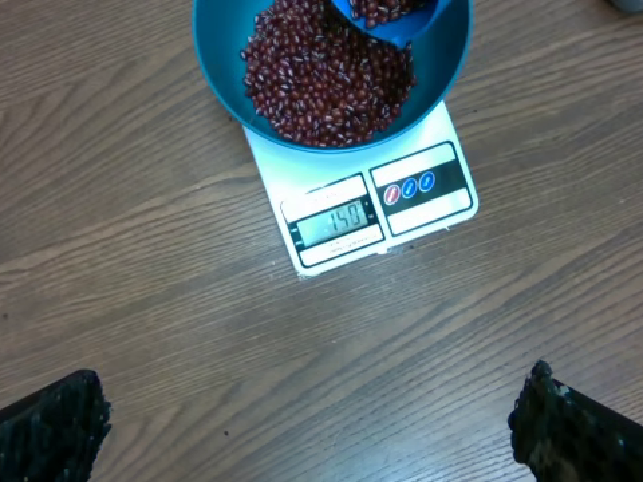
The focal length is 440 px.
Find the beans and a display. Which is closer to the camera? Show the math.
Beans: pixel (318, 81), depth ~ 30.1 cm
Display: pixel (335, 220), depth ~ 33.9 cm
Compare the depths: 30.1 < 33.9
Closer: beans
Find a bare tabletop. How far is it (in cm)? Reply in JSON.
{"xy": [48, 201], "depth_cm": 36.2}
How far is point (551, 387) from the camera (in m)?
0.088
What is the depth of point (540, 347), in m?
0.349
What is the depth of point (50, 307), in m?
0.358
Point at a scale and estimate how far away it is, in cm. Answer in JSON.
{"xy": [426, 181], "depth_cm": 33.7}
